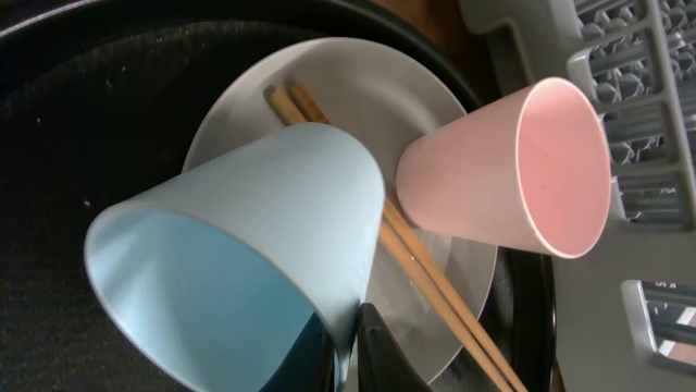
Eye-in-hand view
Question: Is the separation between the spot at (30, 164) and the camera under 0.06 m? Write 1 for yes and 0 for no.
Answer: 0

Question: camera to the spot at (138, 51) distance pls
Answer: 0.148 m

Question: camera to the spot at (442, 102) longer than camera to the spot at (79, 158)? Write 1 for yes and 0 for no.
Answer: 1

